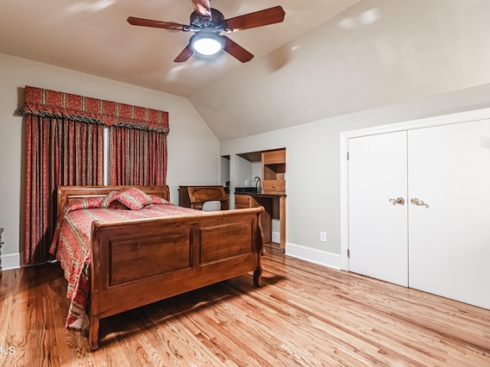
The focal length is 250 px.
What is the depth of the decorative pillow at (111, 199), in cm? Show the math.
Endpoints: (116, 190), (102, 207)
Actual size ≈ 30.8 cm
Apparent size = √((116 − 102)² + (207 − 190)²) = 22 px
Distance = focal length × actual size / apparent size = 250 × 30.8 / 22 = 350.0 cm
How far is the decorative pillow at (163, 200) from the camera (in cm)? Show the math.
Endpoints: (151, 203), (175, 204)
Actual size ≈ 37.1 cm
Apparent size = √((175 − 151)² + (204 − 203)²) = 24 px
Distance = focal length × actual size / apparent size = 250 × 37.1 / 24 = 386.5 cm
